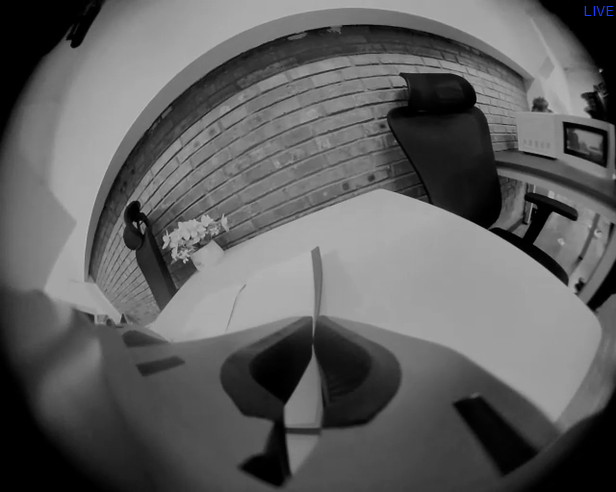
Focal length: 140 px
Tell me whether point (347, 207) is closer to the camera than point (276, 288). no
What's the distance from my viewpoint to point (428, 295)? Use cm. 12.0
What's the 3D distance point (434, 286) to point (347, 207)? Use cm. 36.2
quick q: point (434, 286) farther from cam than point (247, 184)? no
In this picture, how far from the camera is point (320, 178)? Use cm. 52.5
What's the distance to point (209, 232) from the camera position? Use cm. 43.1
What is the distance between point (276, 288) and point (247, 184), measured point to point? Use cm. 47.2
